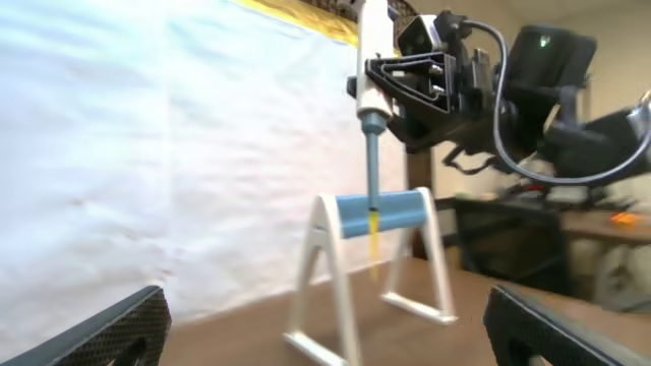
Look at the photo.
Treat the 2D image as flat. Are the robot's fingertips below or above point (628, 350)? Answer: above
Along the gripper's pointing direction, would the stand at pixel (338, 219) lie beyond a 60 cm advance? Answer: no
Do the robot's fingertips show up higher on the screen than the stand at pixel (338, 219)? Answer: no
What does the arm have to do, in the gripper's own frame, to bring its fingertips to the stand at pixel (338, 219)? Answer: 0.6 cm right, 20.4 cm down, 36.6 cm forward
